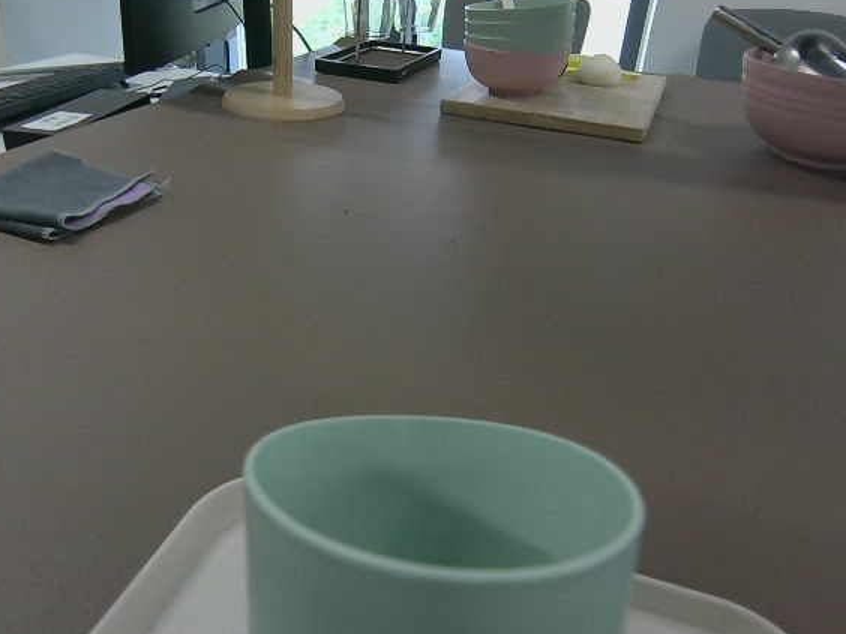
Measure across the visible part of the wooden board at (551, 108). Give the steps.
Physical size ≈ 25.8 cm
Edge pixels: (441, 108), (654, 108)
Size in pixels = 654 - 441 = 213 px
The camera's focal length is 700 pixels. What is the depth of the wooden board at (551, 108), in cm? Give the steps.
Distance = focal length · physical size / size in pixels = 700 · 25.8 / 213 = 84.8 cm
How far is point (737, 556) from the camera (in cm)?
27.0
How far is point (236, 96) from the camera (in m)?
0.827
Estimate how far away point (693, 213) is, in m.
0.587
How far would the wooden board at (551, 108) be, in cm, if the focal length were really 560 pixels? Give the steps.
Distance = focal length · physical size / size in pixels = 560 · 25.8 / 213 = 67.8 cm
